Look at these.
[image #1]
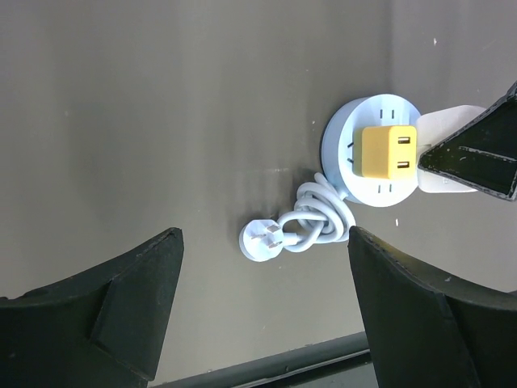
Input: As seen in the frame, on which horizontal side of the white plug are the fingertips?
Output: left
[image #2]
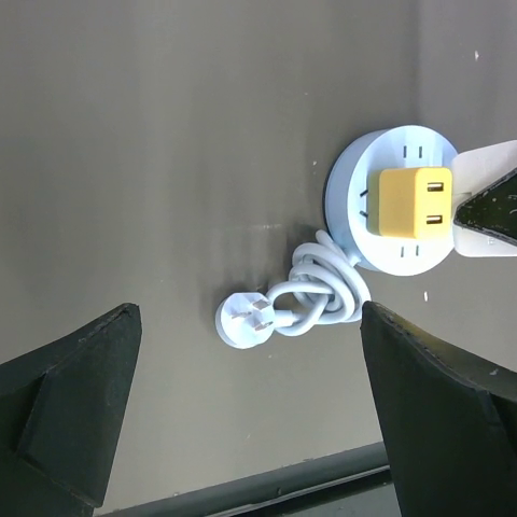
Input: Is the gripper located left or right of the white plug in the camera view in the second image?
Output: left
